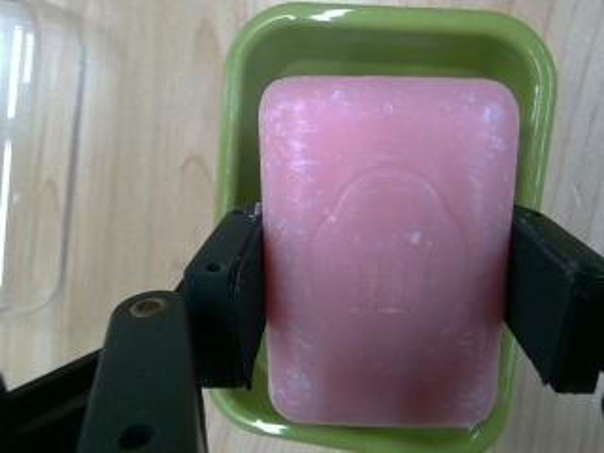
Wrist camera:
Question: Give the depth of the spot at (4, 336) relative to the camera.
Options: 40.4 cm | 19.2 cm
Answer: 19.2 cm

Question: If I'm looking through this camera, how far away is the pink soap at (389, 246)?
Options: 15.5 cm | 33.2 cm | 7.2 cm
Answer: 7.2 cm

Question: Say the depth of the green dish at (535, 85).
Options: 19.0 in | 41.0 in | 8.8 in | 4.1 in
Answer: 4.1 in

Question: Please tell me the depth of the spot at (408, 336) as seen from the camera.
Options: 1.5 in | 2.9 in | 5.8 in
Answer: 2.9 in

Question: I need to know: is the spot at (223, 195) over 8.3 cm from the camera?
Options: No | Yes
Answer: Yes

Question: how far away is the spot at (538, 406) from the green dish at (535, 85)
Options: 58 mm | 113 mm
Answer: 113 mm

